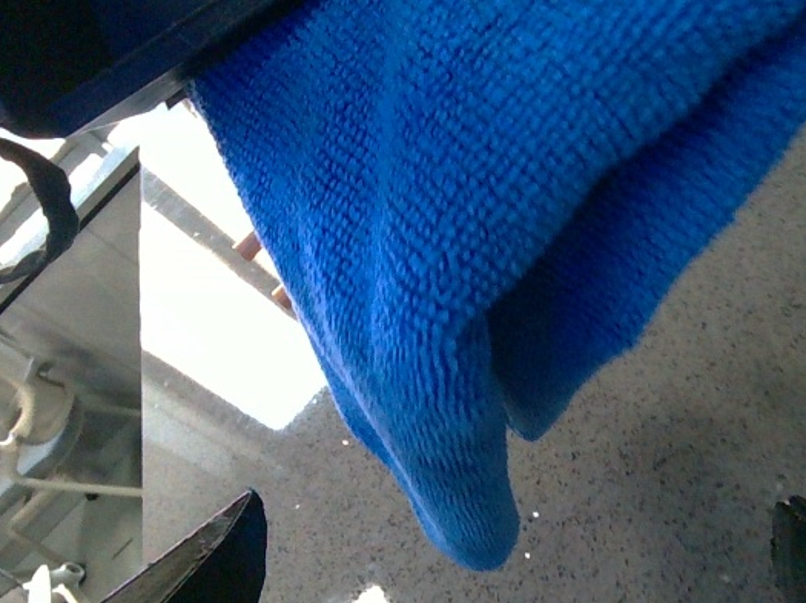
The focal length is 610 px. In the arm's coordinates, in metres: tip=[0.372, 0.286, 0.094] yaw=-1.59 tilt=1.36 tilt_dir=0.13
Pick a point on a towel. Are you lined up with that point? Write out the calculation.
Towel: pixel (482, 183)
Spot straight below the gripper: below the image
Offset right in the image ≈ 0.025 m
Offset up in the image ≈ 0.015 m
Image right, in the arm's axes = (cos(yaw), sin(yaw)) = (cos(-1.59), sin(-1.59)) = (-0.019, -1.000)
Image up, in the arm's axes = (-sin(yaw), cos(yaw)) = (1.000, -0.019)
Move = offset right × image right + offset up × image up = 0.025 × (-0.019, -1.000) + 0.015 × (1.000, -0.019) = (0.015, -0.025) m
Target = tip + move = (0.372, 0.286) + (0.015, -0.025) = (0.387, 0.261) m
Length of the move = √(0.015² + (-0.025)²) = 0.029 m
Lined up (within 0.02 m)? 0.029 ≥ 0.02, so no
